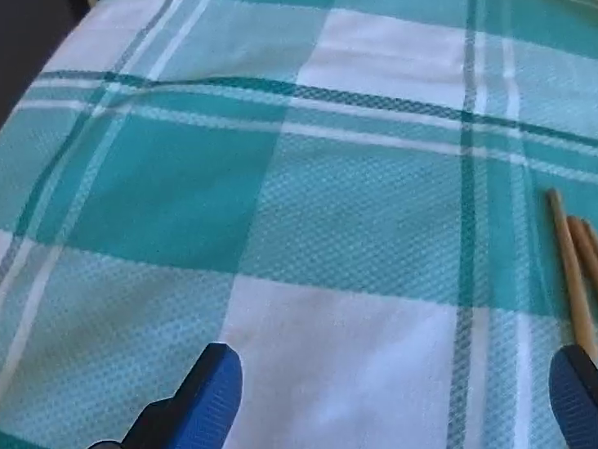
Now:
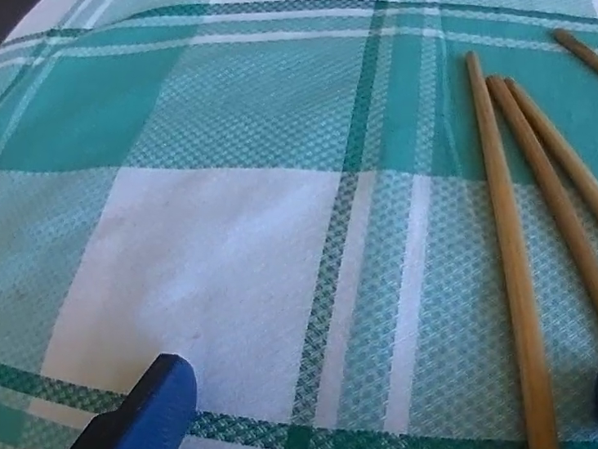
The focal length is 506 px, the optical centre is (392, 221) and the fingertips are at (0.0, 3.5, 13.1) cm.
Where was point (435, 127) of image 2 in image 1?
[530, 266]
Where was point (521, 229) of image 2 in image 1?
[597, 365]
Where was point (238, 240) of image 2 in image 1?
[378, 367]
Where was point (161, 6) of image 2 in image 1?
[241, 74]
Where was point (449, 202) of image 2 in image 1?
[545, 339]
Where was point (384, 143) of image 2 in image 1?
[491, 281]
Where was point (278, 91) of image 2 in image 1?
[387, 208]
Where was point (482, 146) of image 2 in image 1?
[568, 289]
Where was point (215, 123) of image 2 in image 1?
[330, 238]
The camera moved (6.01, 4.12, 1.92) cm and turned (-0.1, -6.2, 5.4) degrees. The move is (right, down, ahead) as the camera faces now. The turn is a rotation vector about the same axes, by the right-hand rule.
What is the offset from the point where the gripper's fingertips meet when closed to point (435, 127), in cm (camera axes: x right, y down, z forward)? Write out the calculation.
Match in image 1: (530, 266)
Lens distortion: small
With the camera's turn undone = (530, 266) rotated by (0.1, 6.2, -5.4) degrees = (595, 250)
Shift in x = 595 − 435 = 160 px
Pixels from centre = 595 − 392 = 203 px
Depth = (focal length × move right − pixels from centre × move ahead) ÷ shift = (506 × 6.01 − 203 × 1.92) ÷ 160 = (3041.06 − 389.76) ÷ 160 = 2651.3 ÷ 160 = 16.6 cm
Right of the camera = (x − centre x) × depth ÷ focal length = (435 − 392) × 16.6 ÷ 506 = 1.4 cm
Down from the camera = (y − centre y) × depth ÷ focal length = (127 − 221) × 16.6 ÷ 506 = -3.1 cm
From the fingertips = (right, down, depth) − fingertips = (1.4, -3.1, 16.6) − (0.0, 3.5, 13.1) = (1.4, -6.6, 3.5) cm
Between the fingers? no
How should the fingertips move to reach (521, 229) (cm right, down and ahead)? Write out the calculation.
Match in image 1: (597, 365)
Lens distortion: too large to triangulate
Estimated depth ≈ 13.8 cm
Right of the camera = (x − centre x) × depth ÷ focal length = (521 − 392) × 13.8 ÷ 506 = 3.5 cm
Down from the camera = (y − centre y) × depth ÷ focal length = (229 − 221) × 13.8 ÷ 506 = 0.2 cm
From the fingertips = (right, down, depth) − fingertips = (3.5, 0.2, 13.8) − (0.0, 3.5, 13.1) = (3.5, -3.3, 0.7) cm
Between the fingers? no
